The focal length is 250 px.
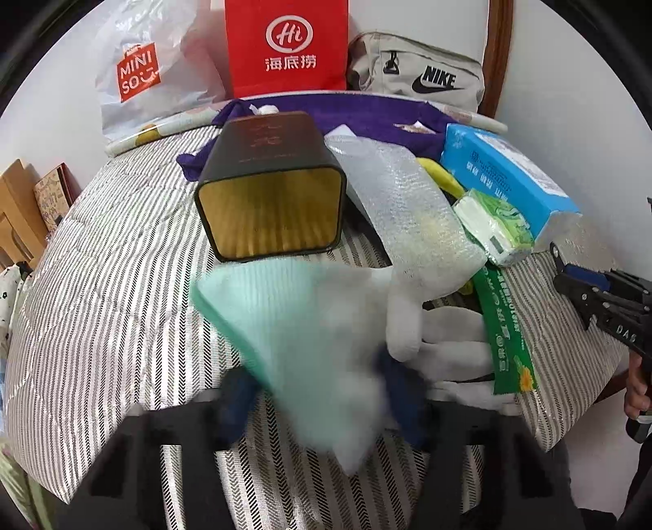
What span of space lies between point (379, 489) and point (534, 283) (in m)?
0.19

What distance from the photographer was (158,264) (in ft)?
0.51

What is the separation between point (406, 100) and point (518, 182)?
12.55 inches

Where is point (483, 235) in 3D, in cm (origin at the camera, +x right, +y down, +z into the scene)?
(10.0, -2.9, 13.0)

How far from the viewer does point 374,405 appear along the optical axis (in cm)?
9.3

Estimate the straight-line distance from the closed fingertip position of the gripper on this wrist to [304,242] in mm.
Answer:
65

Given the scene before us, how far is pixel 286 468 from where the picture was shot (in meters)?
0.09

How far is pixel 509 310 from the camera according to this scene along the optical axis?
0.12m

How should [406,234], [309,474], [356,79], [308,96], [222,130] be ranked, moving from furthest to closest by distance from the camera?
[356,79]
[308,96]
[222,130]
[406,234]
[309,474]

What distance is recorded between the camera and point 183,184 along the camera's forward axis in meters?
0.22

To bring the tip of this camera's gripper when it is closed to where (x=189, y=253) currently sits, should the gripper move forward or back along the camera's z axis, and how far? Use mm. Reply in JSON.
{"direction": "forward", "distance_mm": 30}

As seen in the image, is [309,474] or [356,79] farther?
[356,79]

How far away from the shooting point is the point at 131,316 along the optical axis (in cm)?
12.9

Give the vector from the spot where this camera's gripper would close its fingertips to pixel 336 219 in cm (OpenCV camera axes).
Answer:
(0.9, -7.2, 1.3)

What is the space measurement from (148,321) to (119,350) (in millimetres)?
29

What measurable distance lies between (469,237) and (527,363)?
0.278ft

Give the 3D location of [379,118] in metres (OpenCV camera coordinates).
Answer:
(0.092, -0.261, 0.329)

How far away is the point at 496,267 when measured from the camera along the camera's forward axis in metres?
0.14

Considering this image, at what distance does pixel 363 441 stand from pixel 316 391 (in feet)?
0.10

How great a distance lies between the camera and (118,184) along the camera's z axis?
237 millimetres

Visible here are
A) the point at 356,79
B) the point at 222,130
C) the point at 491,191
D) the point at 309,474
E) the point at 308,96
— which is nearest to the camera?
the point at 309,474

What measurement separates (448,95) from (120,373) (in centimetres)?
66.1

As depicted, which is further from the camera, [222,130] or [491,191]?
[491,191]

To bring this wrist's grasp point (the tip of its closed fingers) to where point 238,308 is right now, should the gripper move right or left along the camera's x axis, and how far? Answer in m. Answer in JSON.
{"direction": "left", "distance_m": 0.033}

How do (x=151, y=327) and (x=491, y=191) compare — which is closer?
(x=151, y=327)

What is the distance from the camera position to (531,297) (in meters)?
0.15

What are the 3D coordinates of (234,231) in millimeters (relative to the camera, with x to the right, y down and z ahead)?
(-50, -30, 135)
